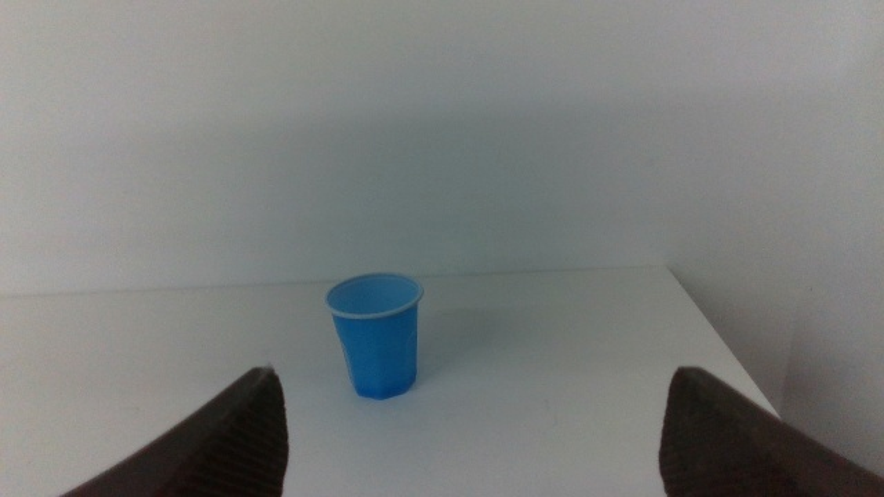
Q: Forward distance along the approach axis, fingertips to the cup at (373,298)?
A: 0.329 m.
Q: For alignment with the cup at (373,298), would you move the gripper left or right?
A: Left.
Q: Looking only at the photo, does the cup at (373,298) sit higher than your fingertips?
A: Yes.
